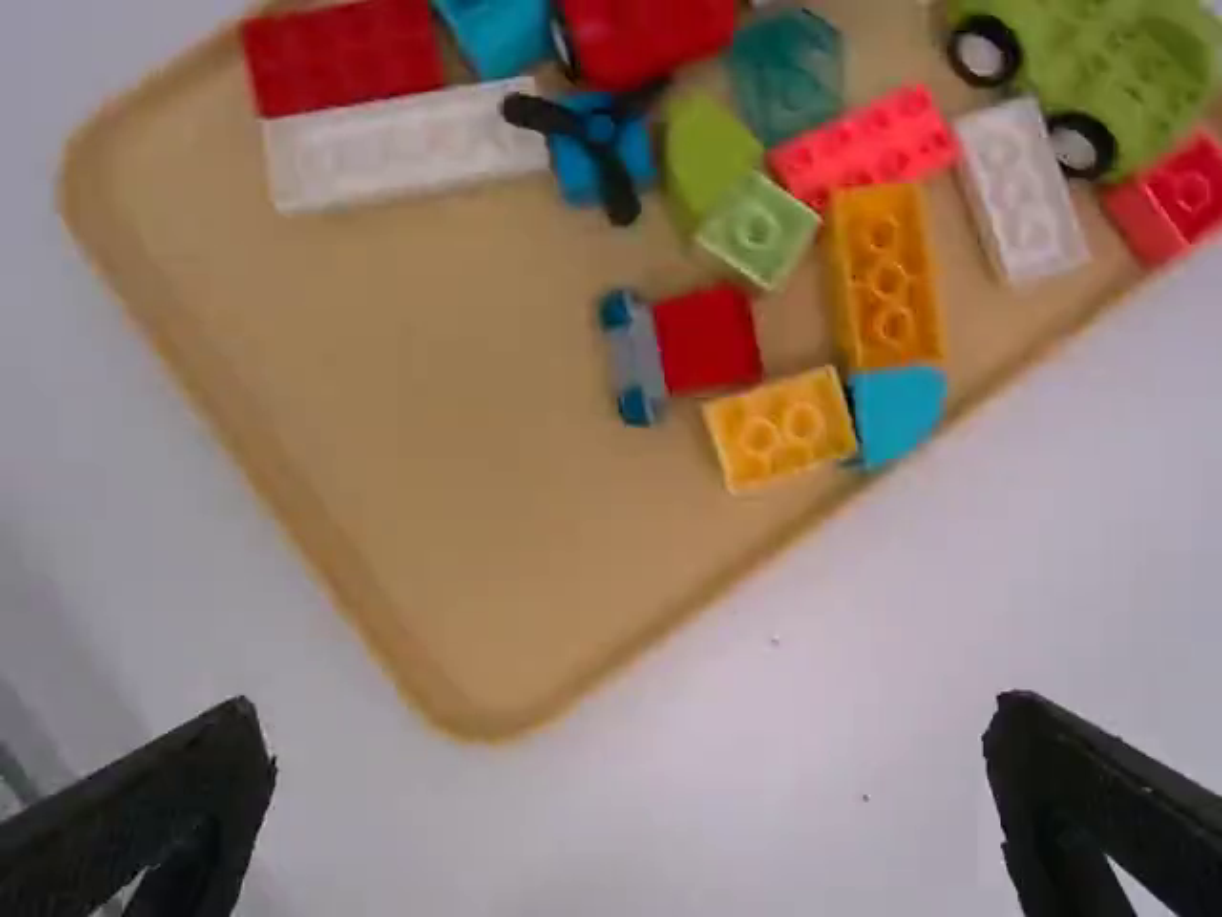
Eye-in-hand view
What width must the gripper clear to close on the white block at (1022, 191) (mm)?
Answer:
35mm.
What width must the gripper clear to close on the small yellow block at (778, 432) (mm)?
Answer:
35mm.
From this vantage point, how far off is the white block at (1022, 191) (mm)?
Answer:
275mm.
Roughly how long would you say the white block at (1022, 191) is (mm)?
Answer:
66mm.
Measure longest side of the small yellow block at (778, 432). Give it in mm.
Answer:
49mm.
